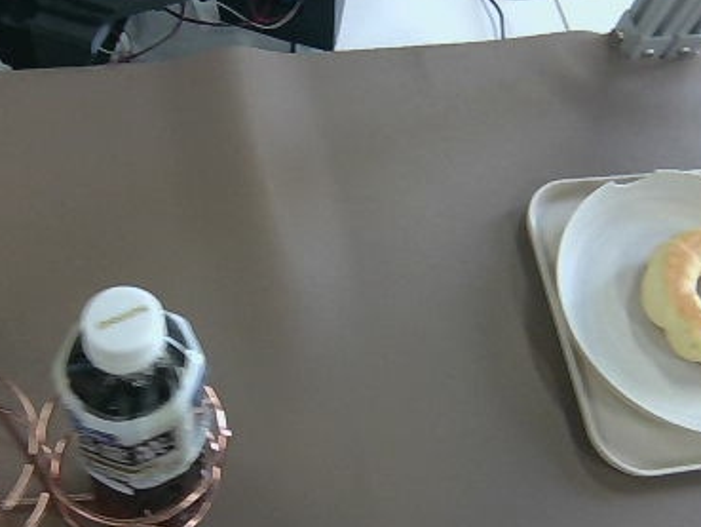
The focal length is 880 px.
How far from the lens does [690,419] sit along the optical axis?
0.591 meters

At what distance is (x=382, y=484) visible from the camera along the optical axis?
0.540 meters

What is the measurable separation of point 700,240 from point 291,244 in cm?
28.0

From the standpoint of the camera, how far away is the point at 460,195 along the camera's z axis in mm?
657

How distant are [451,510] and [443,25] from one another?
523mm

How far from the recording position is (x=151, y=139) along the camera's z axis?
63.0cm

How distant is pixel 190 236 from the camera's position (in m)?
0.599

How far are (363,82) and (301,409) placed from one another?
0.270 meters

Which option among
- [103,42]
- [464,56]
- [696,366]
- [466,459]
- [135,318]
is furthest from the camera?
[464,56]

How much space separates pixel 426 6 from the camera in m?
0.905

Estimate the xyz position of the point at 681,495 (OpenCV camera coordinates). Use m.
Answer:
(0.211, 0.149, 0.575)

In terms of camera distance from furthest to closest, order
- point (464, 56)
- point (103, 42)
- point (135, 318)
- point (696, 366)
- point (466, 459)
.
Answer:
point (464, 56) > point (103, 42) > point (696, 366) > point (466, 459) > point (135, 318)

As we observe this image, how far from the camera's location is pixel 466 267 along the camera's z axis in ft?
2.060

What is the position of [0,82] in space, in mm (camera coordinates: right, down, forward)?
(-250, -130, 628)

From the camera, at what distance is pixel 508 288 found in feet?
2.052

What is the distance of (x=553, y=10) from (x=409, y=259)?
43.6 cm

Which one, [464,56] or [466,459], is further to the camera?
[464,56]

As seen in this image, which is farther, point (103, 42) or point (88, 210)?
point (103, 42)

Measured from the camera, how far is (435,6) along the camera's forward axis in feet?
2.980

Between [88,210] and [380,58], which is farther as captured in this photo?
[380,58]

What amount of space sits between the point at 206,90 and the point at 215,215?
4.25 inches

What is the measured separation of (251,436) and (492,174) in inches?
10.74

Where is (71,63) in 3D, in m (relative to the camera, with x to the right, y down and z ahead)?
(-0.211, -0.150, 0.667)
